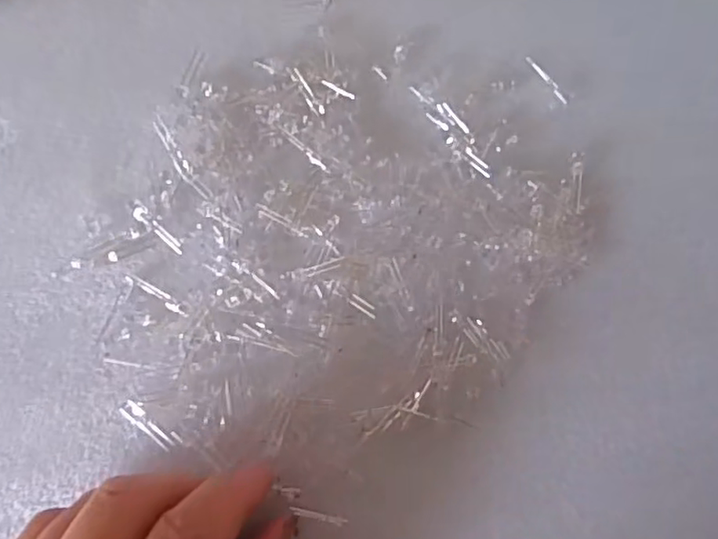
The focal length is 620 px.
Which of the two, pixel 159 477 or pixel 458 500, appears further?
pixel 458 500

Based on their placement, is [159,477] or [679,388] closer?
[159,477]

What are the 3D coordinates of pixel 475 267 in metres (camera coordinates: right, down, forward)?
(0.045, 0.000, 0.233)

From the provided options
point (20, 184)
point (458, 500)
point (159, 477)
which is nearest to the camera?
point (159, 477)

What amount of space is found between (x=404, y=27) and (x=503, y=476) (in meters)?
0.18

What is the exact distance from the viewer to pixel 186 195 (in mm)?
239

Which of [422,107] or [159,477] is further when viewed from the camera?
[422,107]

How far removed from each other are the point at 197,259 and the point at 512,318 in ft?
0.39

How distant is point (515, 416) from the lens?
0.23m

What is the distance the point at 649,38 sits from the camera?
9.89 inches

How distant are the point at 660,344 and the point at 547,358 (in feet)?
0.15

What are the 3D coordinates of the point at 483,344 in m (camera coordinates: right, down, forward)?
(0.047, 0.028, 0.228)

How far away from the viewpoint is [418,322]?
9.02 inches

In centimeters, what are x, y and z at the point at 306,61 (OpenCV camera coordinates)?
(-1.9, -7.9, 24.8)

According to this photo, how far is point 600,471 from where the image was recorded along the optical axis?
0.22 meters

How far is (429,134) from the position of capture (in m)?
0.24

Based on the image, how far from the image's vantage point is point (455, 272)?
0.23 m

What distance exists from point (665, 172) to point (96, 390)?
0.762ft

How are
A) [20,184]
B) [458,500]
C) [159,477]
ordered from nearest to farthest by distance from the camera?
[159,477], [458,500], [20,184]

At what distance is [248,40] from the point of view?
0.25 meters

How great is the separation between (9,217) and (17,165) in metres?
0.02

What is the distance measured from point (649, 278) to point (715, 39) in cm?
10.9

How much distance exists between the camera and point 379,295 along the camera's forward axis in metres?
0.23
